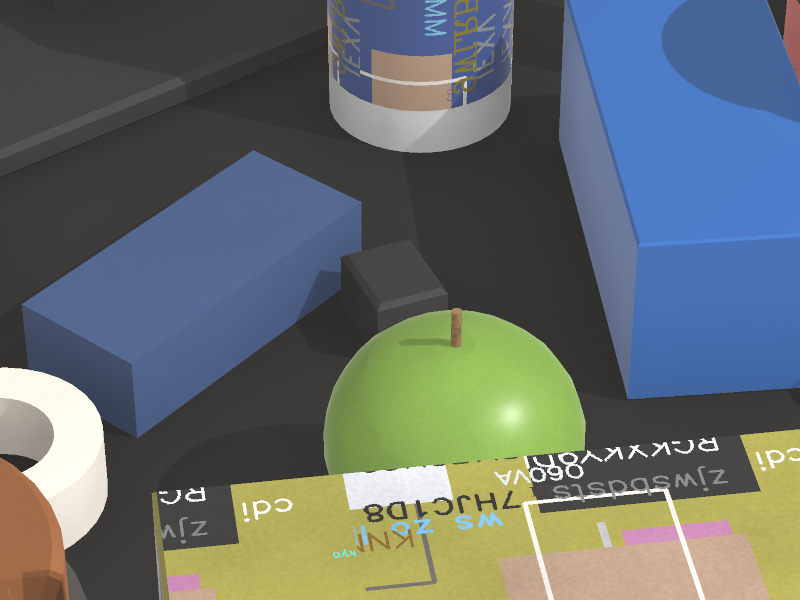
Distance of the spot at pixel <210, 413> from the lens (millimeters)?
From the lens, the spot at pixel <210, 413> is about 747 millimeters away.
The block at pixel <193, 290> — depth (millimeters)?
The camera sees the block at pixel <193, 290> at a depth of 748 millimeters.
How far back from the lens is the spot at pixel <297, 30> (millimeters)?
The camera's distance to the spot at pixel <297, 30> comes out to 879 millimeters.
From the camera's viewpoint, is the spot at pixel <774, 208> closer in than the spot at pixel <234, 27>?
yes
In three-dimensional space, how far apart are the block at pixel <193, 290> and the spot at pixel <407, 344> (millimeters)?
Measured in 3D, the distance from the block at pixel <193, 290> to the spot at pixel <407, 344> is 92 millimeters.
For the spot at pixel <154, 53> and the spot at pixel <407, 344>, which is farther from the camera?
Between the spot at pixel <154, 53> and the spot at pixel <407, 344>, the object deeper in the scene is the spot at pixel <154, 53>.
